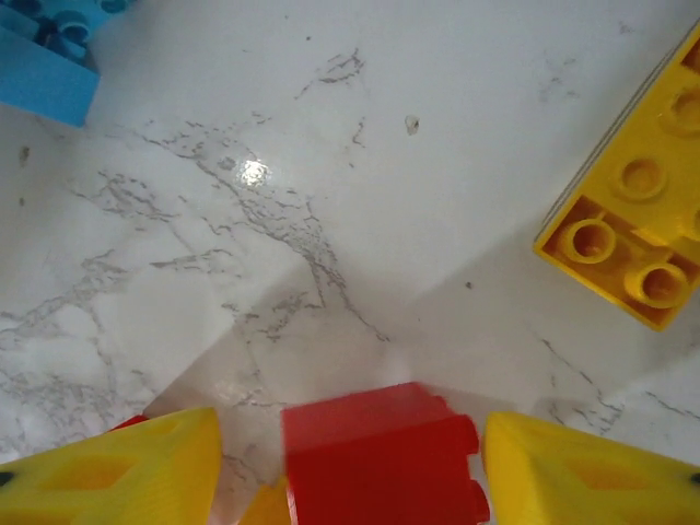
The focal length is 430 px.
For the spot at pixel (x=324, y=409) and the long yellow brick at (x=640, y=235), which is farther from the camera?
The spot at pixel (x=324, y=409)

Compared with the spot at pixel (x=516, y=468), is the spot at pixel (x=312, y=125) farther from the camera?
Yes

How far does the camera sit from the spot at pixel (x=241, y=352)? (Unit: millimetres)
134 mm

Measure how far the spot at pixel (x=588, y=121) and the long yellow brick at (x=640, y=235) are from each other. (Unit: millimetres)
35 mm

At what distance from the camera does the spot at pixel (x=315, y=181) appear? (Unit: millimetres)
126 mm

Depth to the spot at pixel (x=218, y=293), please. (Unit: millimetres)
135 mm

